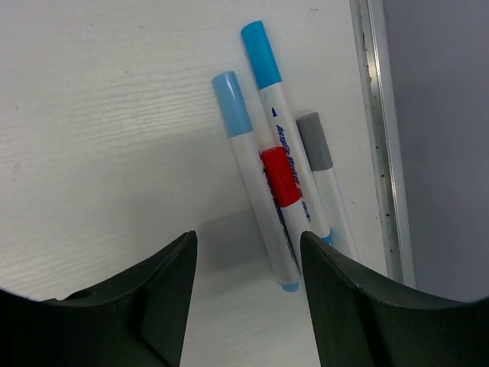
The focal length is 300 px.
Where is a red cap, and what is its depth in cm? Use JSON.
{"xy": [277, 167], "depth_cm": 15.6}
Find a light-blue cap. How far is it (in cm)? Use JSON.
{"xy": [254, 34], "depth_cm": 14.5}
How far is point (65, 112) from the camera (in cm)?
13.6
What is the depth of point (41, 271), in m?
0.144
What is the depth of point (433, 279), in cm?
21.5
